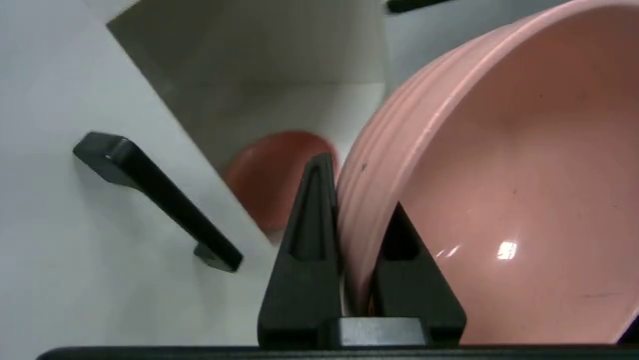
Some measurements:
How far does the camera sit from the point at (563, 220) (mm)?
roughly 165mm
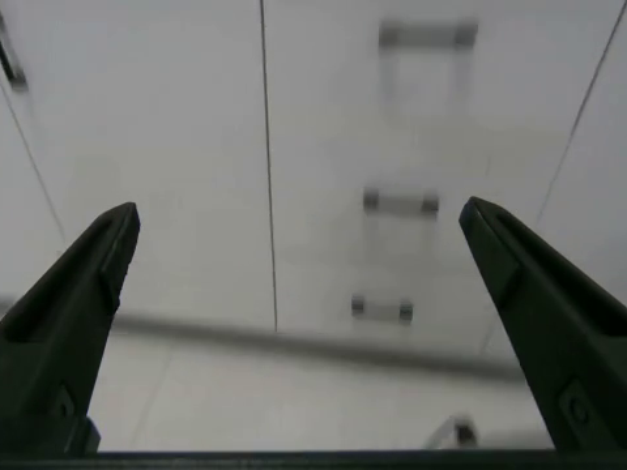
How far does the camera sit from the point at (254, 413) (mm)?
roughly 771mm
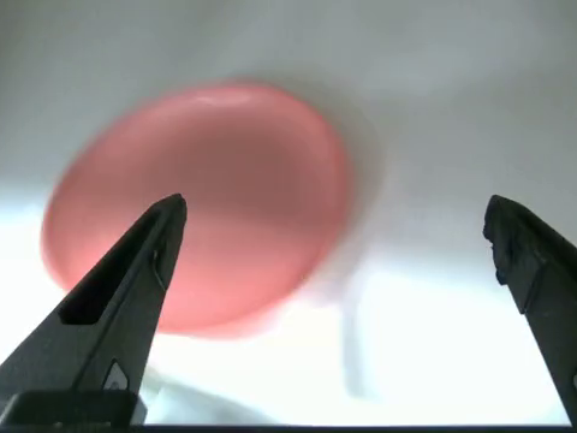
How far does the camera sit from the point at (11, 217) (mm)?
roughly 225mm
